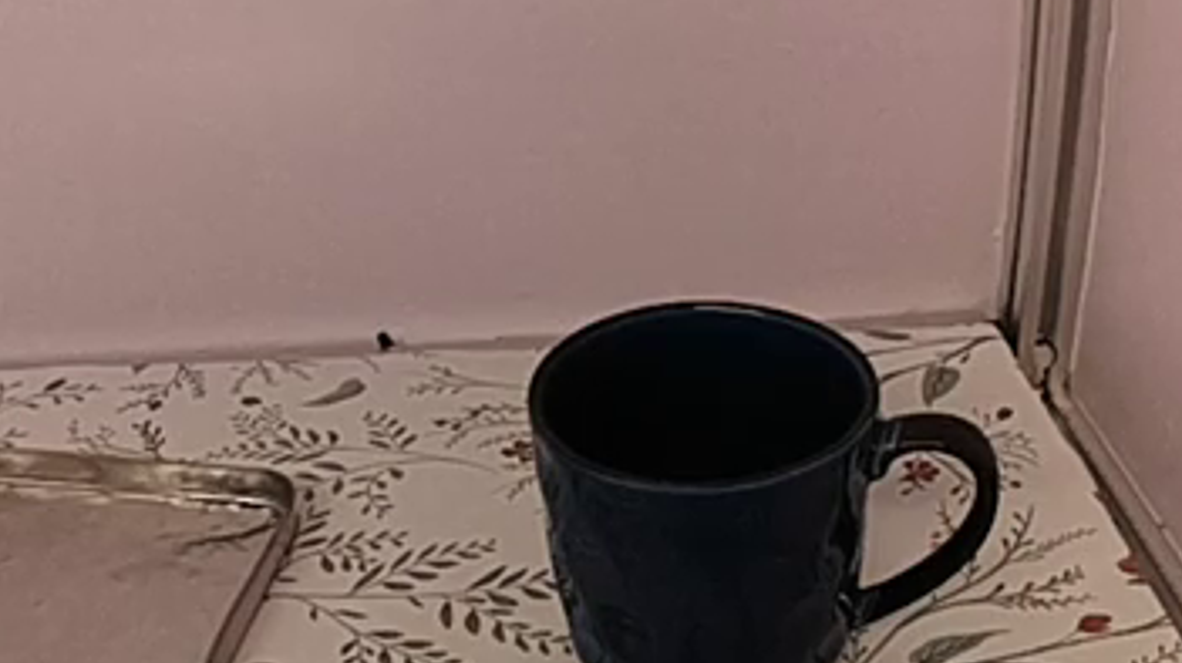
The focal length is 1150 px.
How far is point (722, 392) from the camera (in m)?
0.33
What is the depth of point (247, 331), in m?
0.51
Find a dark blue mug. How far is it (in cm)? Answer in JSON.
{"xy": [712, 496], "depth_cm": 25.2}
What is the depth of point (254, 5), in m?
0.44
